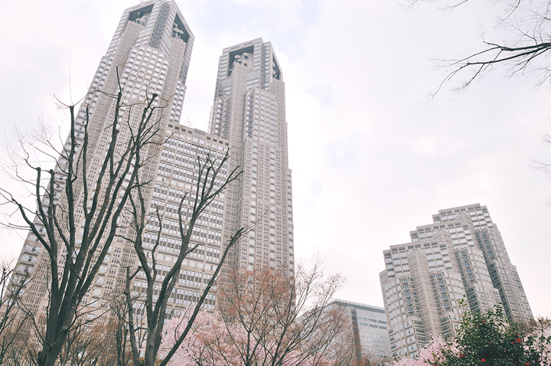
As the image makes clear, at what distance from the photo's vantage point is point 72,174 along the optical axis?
171 inches

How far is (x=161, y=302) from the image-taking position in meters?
4.33

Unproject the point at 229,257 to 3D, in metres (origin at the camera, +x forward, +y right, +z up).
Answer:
(78.50, -10.99, -18.02)

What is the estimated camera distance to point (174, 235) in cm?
7150

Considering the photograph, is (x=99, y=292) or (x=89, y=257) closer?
(x=89, y=257)

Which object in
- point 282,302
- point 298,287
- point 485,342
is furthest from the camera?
point 282,302

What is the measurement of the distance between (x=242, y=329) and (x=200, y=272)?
1780 inches

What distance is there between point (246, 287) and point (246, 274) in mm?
870

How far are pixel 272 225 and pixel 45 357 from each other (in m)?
76.5

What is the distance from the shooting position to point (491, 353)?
36.8 ft

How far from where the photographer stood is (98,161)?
223ft

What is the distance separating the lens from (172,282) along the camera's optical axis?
4629mm

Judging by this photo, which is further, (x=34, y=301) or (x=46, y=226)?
(x=34, y=301)

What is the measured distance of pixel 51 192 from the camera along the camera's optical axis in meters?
5.05

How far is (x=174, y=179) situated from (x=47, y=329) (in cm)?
7522

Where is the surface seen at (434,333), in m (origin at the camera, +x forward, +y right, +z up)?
(78.88, 38.52, -36.48)

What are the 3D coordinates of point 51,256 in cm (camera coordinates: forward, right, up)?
(414, -285, -93)

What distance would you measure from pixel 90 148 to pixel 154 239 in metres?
66.1

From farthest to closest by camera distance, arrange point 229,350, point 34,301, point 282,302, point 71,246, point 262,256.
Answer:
point 262,256
point 34,301
point 229,350
point 282,302
point 71,246

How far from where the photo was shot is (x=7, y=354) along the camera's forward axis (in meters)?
22.9

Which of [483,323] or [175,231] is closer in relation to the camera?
[483,323]

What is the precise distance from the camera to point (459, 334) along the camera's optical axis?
13023 millimetres

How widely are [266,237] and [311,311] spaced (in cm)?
6334
